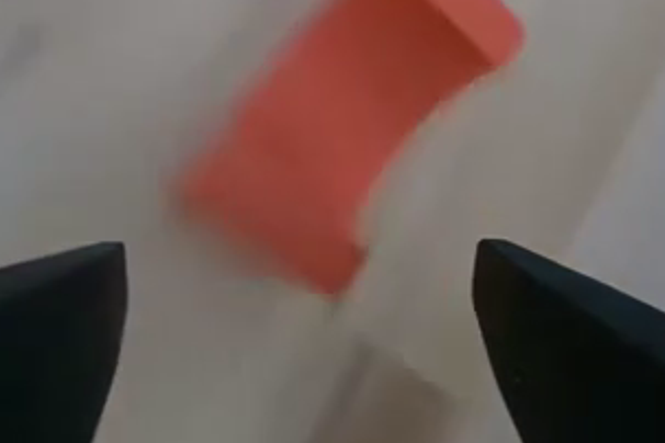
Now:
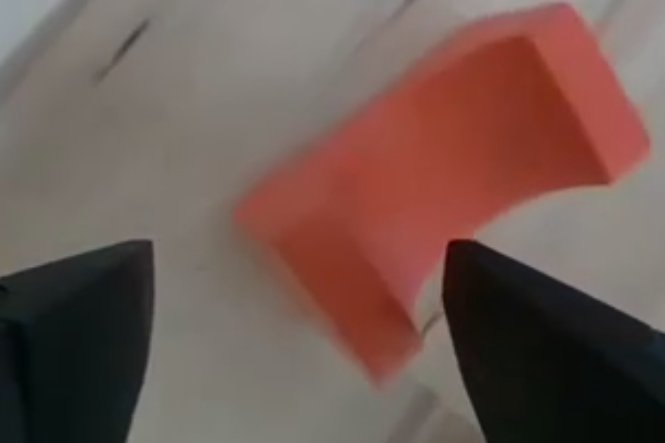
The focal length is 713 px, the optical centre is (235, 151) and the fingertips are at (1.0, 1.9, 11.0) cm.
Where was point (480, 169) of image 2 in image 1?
[387, 90]
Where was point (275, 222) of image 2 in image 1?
[212, 180]
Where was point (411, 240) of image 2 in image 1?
[340, 170]
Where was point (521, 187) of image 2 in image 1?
[424, 99]
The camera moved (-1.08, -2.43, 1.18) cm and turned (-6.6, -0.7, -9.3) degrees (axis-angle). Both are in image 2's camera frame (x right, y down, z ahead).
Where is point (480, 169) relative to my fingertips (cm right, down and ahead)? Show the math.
Match in image 1: (387, 90)
Lens distortion: small
Without the rotation = (387, 90) rotated by (6.6, 0.7, 9.3) degrees = (413, 33)
Shift in y = 33 - 169 = -136 px
Pixels from centre = 33 - 151 = -118 px
Depth = (focal length * move down - pixels from centre * move ahead) / shift = (713 * (-2.43) - (-118) * 1.18) / (-136) = (-1732.59 - (-139.24)) / (-136) = -1593.35 / (-136) = 11.7 cm
Right of the camera = (x - centre x) * depth / focal length = (480 - 235) * 11.7 / 713 = 4.0 cm
Down from the camera = (y - centre y) * depth / focal length = (169 - 151) * 11.7 / 713 = 0.3 cm
From the fingertips = (right, down, depth) - fingertips = (4.0, 0.3, 11.7) - (1.0, 1.9, 11.0) = (3.0, -1.6, 0.7) cm
Is that point where the fingertips would close? maybe
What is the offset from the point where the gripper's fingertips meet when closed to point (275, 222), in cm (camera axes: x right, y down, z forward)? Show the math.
Match in image 1: (212, 180)
Lens distortion: small
Without the rotation = (212, 180) rotated by (6.6, 0.7, 9.3) degrees = (223, 95)
Shift in y = 95 - 222 = -127 px
Pixels from centre = 95 - 151 = -56 px
Depth = (focal length * move down - pixels from centre * move ahead) / shift = (713 * (-2.43) - (-56) * 1.18) / (-127) = (-1732.59 - (-66.08)) / (-127) = -1666.51 / (-127) = 13.1 cm
Right of the camera = (x - centre x) * depth / focal length = (275 - 235) * 13.1 / 713 = 0.7 cm
Down from the camera = (y - centre y) * depth / focal length = (222 - 151) * 13.1 / 713 = 1.3 cm
From the fingertips = (right, down, depth) - fingertips = (0.7, 1.3, 13.1) - (1.0, 1.9, 11.0) = (-0.3, -0.6, 2.1) cm
Is that point where the fingertips would close? no
